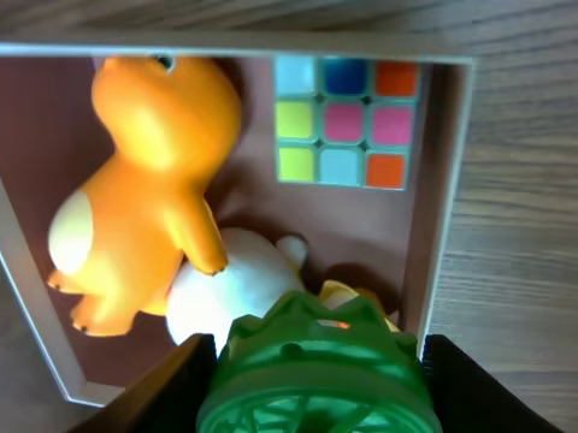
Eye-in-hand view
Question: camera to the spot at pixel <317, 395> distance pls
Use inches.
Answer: Depth: 2.8 in.

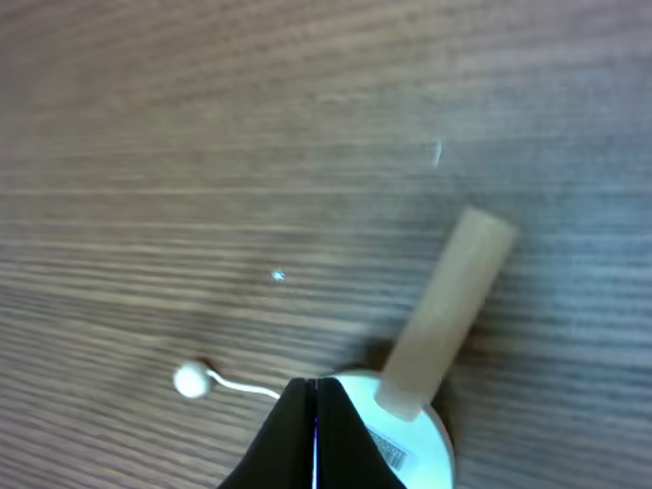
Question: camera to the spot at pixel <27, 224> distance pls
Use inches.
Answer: Depth: 7.6 in.

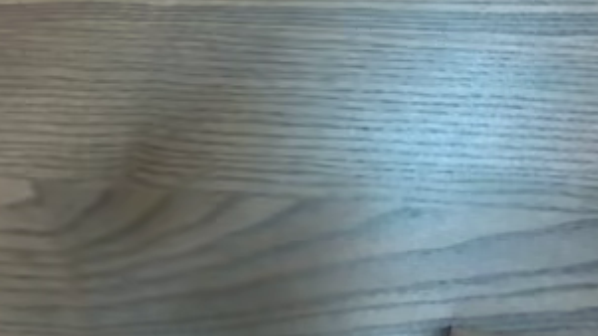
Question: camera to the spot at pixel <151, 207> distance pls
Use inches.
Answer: Depth: 12.1 in.

